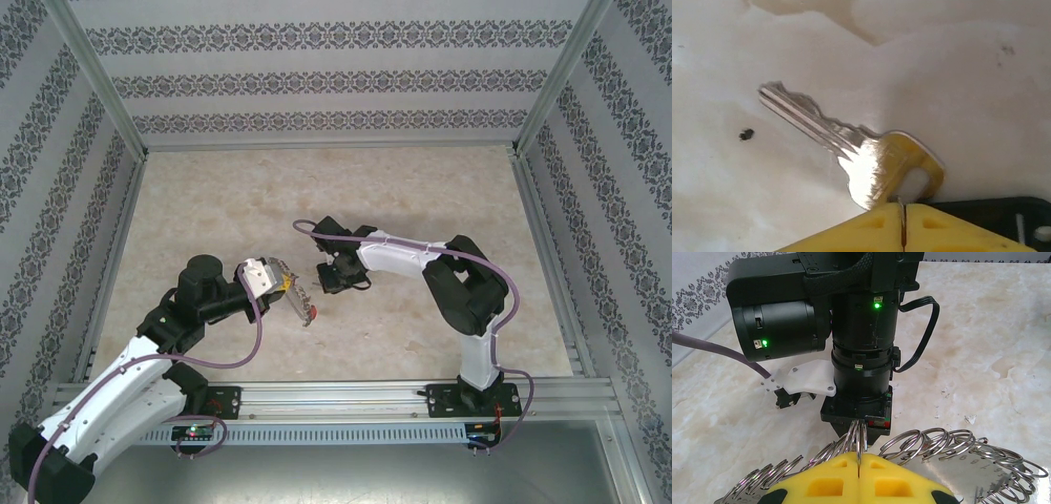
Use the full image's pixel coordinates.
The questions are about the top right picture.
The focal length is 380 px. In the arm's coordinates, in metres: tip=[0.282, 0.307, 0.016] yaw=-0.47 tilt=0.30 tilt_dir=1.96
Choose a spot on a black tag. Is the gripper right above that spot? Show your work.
Black tag: at (1019, 219)
Going straight down, the gripper lands at: (912, 205)
Error right in the image ≈ 0.028 m
Error up in the image ≈ 0.000 m
Image right, in the arm's axes = (cos(yaw), sin(yaw)) = (cos(-0.47), sin(-0.47)) = (0.892, -0.453)
Image up, in the arm's axes = (-sin(yaw), cos(yaw)) = (0.453, 0.892)
Move = error right * image right + error up * image up = 0.028 * (0.892, -0.453) + 0.000 * (0.453, 0.892) = (0.025, -0.013) m
Goal = tip + move = (0.282, 0.307) + (0.025, -0.013) = (0.307, 0.294) m
Distance to move = sqrt(0.025^2 + (-0.013)^2) = 0.028 m
Lined up (within 0.02 m)? 0.028 >= 0.02, so no
